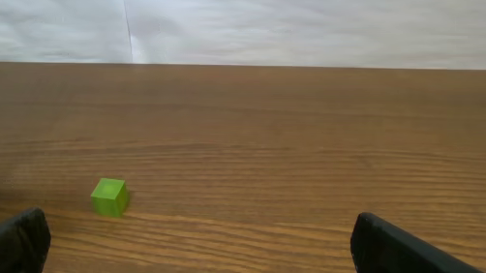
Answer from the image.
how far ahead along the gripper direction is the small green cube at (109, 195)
The small green cube at (109, 195): 6.8 in.

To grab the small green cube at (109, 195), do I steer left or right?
I'm going with left.

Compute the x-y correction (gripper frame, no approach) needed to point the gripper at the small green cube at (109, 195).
The gripper should go 3.6 in left and 5.2 in down.

